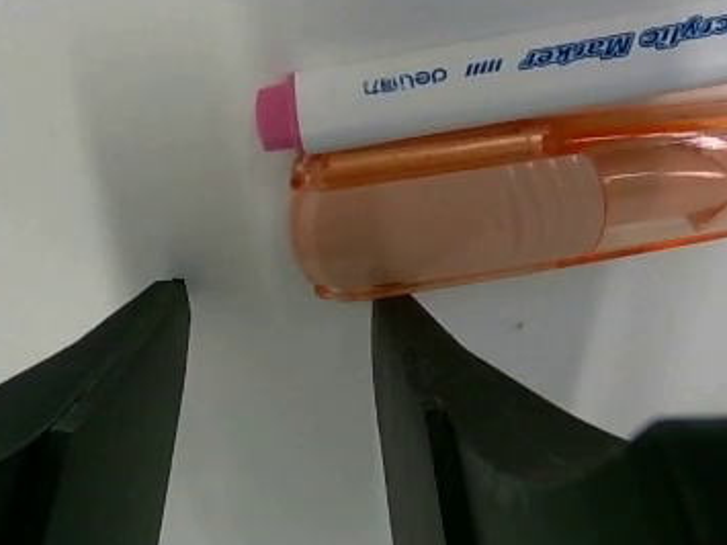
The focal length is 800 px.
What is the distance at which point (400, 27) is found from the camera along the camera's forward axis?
0.392 feet

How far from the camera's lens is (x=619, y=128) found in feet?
0.412

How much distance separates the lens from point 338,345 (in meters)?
0.164

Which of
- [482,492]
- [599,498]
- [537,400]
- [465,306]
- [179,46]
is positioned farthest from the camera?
[465,306]

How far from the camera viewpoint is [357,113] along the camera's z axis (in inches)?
4.78

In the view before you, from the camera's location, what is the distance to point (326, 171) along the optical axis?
12.5 centimetres

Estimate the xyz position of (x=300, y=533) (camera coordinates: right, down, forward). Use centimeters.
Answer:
(-1.6, 6.6, 20.9)

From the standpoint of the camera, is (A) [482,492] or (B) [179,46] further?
(B) [179,46]

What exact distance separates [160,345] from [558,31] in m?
0.079

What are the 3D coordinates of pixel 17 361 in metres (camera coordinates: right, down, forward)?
(-0.073, 0.019, 0.167)

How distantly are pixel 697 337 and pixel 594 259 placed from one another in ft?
0.134

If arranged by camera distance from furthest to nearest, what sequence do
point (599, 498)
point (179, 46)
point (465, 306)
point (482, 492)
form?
1. point (465, 306)
2. point (179, 46)
3. point (482, 492)
4. point (599, 498)

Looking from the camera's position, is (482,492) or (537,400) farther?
(537,400)

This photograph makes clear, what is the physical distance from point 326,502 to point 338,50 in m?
0.120

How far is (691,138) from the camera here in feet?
0.416

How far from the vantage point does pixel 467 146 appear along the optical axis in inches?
4.87

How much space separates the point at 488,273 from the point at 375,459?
0.233ft

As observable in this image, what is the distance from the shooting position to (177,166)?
135mm

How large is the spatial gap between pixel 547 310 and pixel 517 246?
0.031 meters

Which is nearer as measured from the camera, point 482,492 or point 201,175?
point 482,492

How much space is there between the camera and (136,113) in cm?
12.8

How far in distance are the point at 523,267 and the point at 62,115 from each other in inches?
3.16

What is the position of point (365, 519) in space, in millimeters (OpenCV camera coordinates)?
(0, 61, 205)
